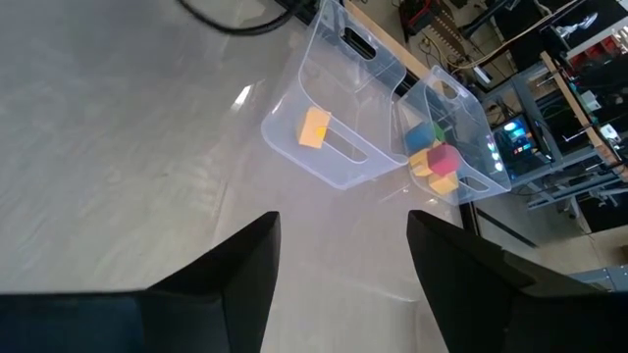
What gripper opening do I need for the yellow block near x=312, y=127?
2.5 cm.
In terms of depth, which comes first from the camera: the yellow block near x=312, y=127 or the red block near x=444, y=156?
The yellow block.
